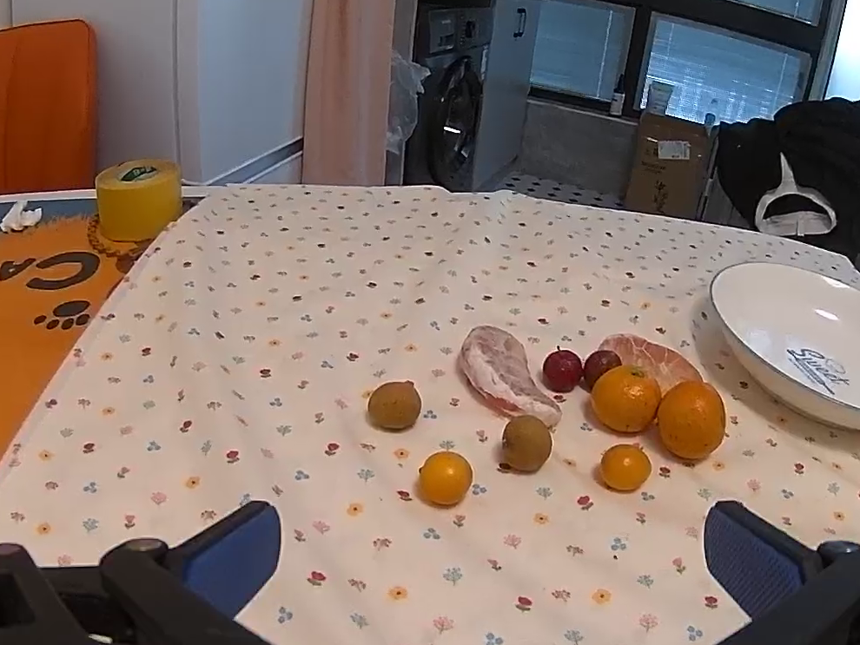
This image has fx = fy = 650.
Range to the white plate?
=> 46.8 cm.
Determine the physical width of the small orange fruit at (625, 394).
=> 3.7 cm.
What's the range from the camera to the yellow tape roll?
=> 46.8 cm.
